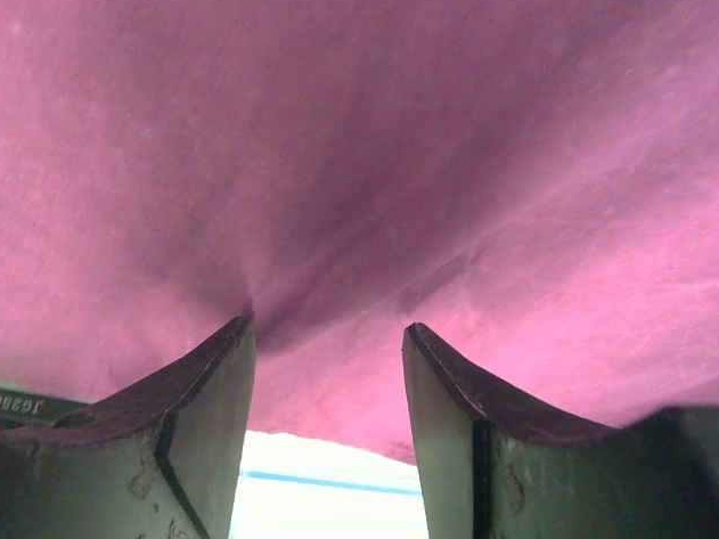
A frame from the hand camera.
Work out how far left or right the purple cloth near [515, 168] is from the claw. Roughly is fine. Write numbers in words.
=> Right two inches
